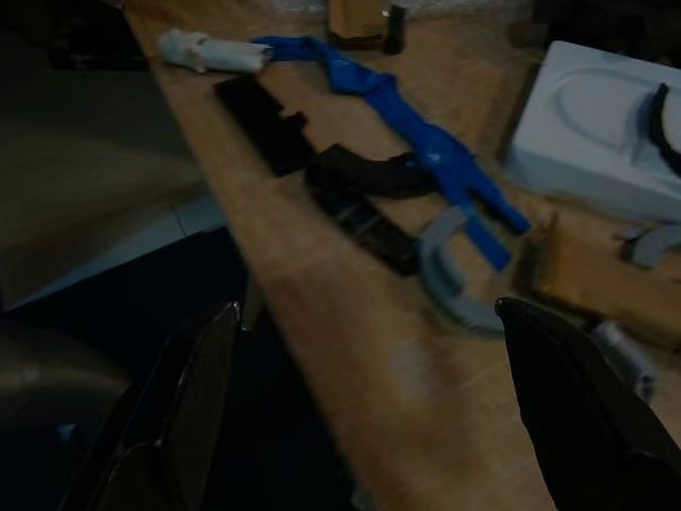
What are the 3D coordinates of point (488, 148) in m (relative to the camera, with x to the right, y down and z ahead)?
(0.096, -0.070, 0.284)

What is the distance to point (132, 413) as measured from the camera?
69 mm

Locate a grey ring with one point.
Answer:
(450,279)

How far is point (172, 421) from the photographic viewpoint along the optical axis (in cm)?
6.8

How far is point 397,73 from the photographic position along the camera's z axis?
32.5 centimetres

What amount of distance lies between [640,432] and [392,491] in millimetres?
134

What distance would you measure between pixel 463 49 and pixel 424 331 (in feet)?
0.81

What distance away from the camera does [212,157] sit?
270mm

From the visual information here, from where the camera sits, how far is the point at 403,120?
29.1 centimetres

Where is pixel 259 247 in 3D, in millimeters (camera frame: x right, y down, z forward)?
(-44, -5, 237)

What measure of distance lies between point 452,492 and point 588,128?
0.21 m

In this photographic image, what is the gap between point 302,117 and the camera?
288 millimetres

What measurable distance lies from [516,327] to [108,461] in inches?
3.30

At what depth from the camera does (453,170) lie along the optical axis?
263 millimetres

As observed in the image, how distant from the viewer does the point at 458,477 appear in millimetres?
181

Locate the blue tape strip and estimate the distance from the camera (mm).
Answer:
(423, 144), 274 mm

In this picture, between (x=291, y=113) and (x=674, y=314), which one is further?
(x=291, y=113)

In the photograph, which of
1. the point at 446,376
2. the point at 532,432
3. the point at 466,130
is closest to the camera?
the point at 532,432

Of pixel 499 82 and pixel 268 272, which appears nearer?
pixel 268 272
